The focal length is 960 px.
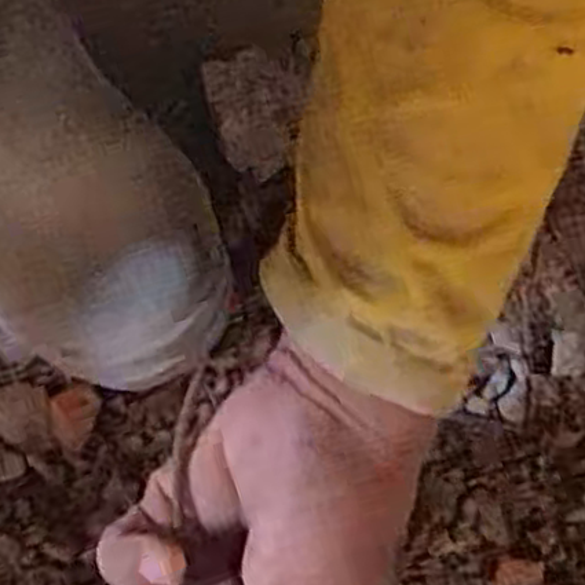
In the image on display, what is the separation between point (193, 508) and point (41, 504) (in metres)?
0.111

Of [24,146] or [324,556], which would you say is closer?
[324,556]

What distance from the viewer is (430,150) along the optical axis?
0.861 ft

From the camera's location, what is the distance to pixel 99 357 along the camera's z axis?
0.384 meters

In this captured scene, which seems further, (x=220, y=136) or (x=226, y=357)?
(x=220, y=136)

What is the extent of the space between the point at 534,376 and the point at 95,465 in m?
0.188

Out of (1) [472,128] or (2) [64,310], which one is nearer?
(1) [472,128]

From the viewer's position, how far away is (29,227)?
393mm

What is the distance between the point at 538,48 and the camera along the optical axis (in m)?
0.247

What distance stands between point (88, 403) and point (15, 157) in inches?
4.13

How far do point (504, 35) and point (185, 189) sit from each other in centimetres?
18.5

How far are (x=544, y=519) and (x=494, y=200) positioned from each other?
16.6 cm

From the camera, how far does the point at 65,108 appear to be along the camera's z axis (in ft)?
1.253

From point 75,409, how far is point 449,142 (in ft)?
0.703

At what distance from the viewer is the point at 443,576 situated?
1.219 ft

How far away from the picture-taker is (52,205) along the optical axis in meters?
0.387

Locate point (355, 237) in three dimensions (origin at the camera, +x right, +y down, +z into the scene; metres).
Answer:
(0.019, -0.016, 0.278)

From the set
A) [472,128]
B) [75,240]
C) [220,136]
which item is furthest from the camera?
[220,136]

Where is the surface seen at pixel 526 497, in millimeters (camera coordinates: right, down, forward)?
(94, 82, 384)

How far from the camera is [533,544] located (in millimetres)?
375

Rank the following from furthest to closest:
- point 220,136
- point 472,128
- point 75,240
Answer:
1. point 220,136
2. point 75,240
3. point 472,128

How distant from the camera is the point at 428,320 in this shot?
0.274 metres

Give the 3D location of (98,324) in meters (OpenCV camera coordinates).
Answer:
(-0.077, 0.012, 0.382)
